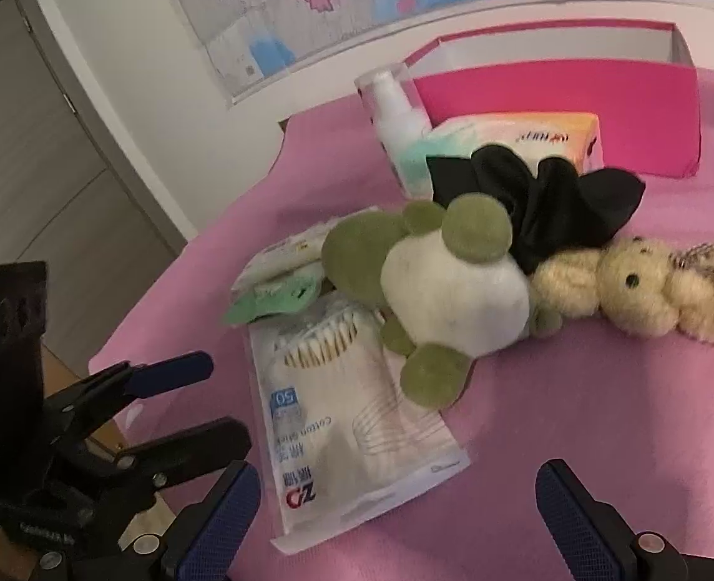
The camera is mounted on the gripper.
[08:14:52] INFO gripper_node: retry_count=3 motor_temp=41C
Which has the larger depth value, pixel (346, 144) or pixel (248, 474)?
pixel (346, 144)
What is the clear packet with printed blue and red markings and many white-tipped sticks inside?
A pack of cotton swabs
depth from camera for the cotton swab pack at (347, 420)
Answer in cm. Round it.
17 centimetres
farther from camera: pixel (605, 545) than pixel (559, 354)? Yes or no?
no
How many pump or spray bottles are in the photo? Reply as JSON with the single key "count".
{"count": 1}
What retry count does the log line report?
The log line reports a retry count of 3.
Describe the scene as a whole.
A pink-covered surface holds a cluster of everyday items, including soft toys, a packet of cotton sticks, a bottle and an open pink box. Black gripper parts reach in from the left and bottom edges. Behind the surface are a pale wall with a colourful poster and a greyish wooden door.
